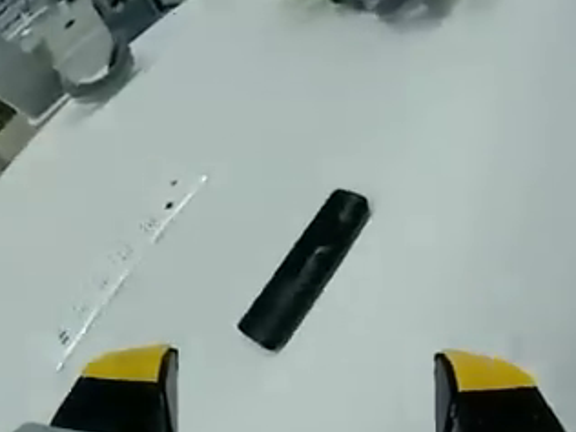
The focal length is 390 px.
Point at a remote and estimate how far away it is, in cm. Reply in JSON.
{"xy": [305, 268], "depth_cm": 30.5}
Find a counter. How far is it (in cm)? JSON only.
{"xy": [564, 166], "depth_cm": 29.2}
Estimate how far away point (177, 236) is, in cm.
38.5
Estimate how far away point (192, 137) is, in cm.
49.5
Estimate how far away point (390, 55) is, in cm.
47.9
